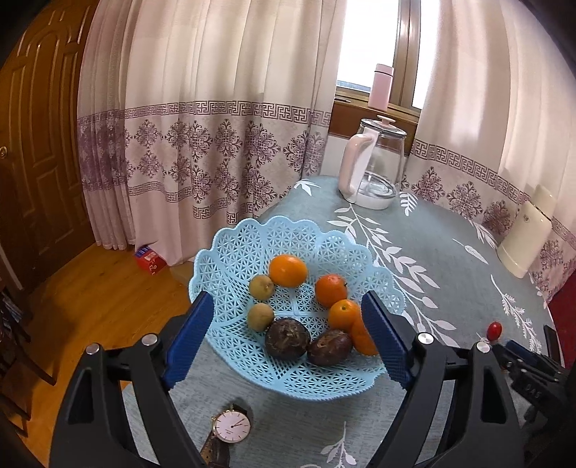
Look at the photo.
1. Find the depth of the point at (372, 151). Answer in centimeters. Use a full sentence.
The point at (372, 151) lies at roughly 41.4 centimeters from the camera.
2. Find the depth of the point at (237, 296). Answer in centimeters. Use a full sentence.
The point at (237, 296) has a depth from the camera of 22.7 centimeters.
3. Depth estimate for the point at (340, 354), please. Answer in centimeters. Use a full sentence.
The point at (340, 354) has a depth from the camera of 17.1 centimeters.
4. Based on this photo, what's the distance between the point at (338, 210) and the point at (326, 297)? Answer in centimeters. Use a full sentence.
The segment joining the point at (338, 210) and the point at (326, 297) has a length of 24.6 centimeters.
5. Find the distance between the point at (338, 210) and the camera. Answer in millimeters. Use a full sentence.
From the viewpoint of this photo, the point at (338, 210) is 439 millimeters away.
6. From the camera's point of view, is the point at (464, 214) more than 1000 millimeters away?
No.
